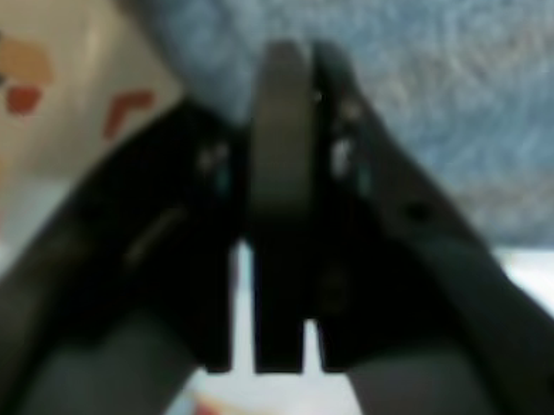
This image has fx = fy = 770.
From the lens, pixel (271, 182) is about 95 mm away.
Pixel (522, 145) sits 155 mm from the camera.
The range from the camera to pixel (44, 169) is 142 mm.
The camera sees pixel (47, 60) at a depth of 139 mm.
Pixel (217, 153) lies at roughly 101 mm from the camera.
